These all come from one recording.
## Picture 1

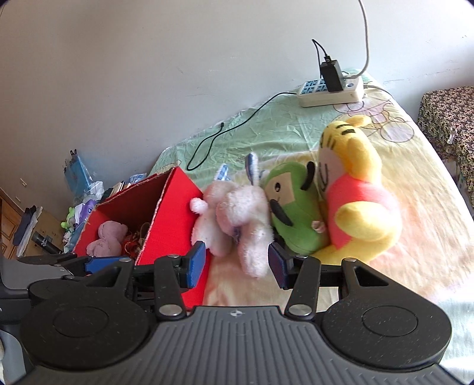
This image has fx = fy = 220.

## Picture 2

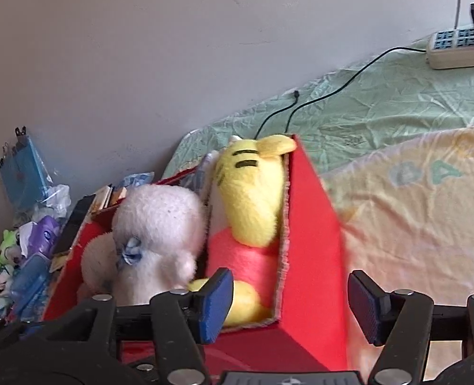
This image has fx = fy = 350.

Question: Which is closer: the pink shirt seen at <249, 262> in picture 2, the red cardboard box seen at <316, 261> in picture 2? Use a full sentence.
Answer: Of the pink shirt seen at <249, 262> in picture 2 and the red cardboard box seen at <316, 261> in picture 2, nearest the camera position is the pink shirt.

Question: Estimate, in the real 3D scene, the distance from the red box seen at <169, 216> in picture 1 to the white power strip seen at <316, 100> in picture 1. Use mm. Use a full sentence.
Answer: The Euclidean distance from the red box seen at <169, 216> in picture 1 to the white power strip seen at <316, 100> in picture 1 measures 412 millimeters.

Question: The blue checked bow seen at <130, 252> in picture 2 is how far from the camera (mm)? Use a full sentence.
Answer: The camera sees the blue checked bow seen at <130, 252> in picture 2 at a depth of 251 millimeters.

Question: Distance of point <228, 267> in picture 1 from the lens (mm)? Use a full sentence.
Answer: The z-distance from the camera to point <228, 267> in picture 1 is 317 millimeters.

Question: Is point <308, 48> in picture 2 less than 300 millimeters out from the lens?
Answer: No.

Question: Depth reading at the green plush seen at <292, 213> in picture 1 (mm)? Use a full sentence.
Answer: The green plush seen at <292, 213> in picture 1 sits 246 millimeters from the camera.

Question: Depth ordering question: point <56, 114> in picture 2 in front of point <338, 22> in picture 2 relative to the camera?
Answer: No.

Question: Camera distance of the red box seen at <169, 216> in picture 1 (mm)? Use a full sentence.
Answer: The red box seen at <169, 216> in picture 1 sits 291 millimeters from the camera.

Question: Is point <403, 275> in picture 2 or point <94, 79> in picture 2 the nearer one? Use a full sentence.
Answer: Of point <403, 275> in picture 2 and point <94, 79> in picture 2, the camera is closer to point <403, 275> in picture 2.

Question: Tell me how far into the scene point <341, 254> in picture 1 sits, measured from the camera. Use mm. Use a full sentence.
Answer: The distance between the lens and point <341, 254> in picture 1 is 203 millimeters.

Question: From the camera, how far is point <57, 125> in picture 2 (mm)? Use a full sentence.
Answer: Along the camera's viewing axis, point <57, 125> in picture 2 is 861 millimeters out.

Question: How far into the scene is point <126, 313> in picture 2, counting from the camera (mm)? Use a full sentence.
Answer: The camera is separated from point <126, 313> in picture 2 by 93 millimeters.

